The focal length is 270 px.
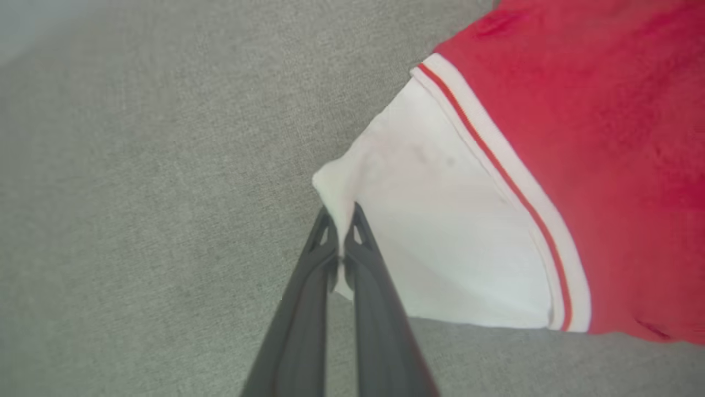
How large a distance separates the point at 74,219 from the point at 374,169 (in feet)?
0.618

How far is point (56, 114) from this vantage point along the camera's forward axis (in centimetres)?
17.1

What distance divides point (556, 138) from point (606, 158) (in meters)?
0.028

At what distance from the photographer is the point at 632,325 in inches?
5.17

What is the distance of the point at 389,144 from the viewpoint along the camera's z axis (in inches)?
5.75

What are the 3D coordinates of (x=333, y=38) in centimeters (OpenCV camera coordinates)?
(-1.0, -9.1, 16.0)

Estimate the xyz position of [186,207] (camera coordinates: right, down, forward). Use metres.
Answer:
(-0.094, 0.010, 0.154)

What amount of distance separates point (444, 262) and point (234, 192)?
120 mm

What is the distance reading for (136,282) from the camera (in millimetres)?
152

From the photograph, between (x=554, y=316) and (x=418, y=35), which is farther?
(x=418, y=35)

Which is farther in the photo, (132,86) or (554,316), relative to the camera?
(132,86)

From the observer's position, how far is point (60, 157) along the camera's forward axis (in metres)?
0.166

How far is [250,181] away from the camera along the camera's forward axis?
0.152 m

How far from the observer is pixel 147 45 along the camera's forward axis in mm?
171

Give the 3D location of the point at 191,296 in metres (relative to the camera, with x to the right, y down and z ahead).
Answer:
(-0.089, 0.060, 0.149)

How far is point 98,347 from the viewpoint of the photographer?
6.01 inches

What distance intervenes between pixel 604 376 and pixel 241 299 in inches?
7.93

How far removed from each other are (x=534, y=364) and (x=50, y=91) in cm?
34.6

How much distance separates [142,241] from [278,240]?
3.21 inches

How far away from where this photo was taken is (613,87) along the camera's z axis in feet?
0.457
